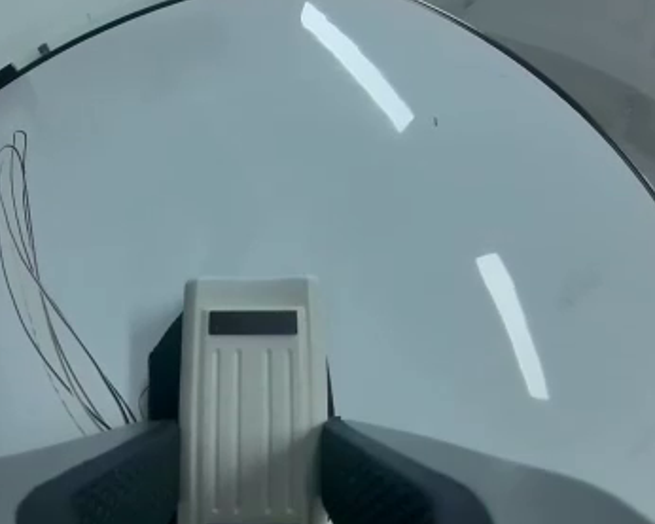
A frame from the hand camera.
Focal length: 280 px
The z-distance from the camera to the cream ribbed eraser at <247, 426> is 8.4 centimetres.
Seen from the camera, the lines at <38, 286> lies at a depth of 11.1 centimetres.
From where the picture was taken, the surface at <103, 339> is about 10.6 centimetres away.
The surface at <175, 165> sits 15.9 centimetres from the camera.
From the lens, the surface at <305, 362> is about 9.7 centimetres away.
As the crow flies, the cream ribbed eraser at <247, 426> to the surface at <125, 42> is 41.1 centimetres.
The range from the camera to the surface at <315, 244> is 14.7 centimetres.
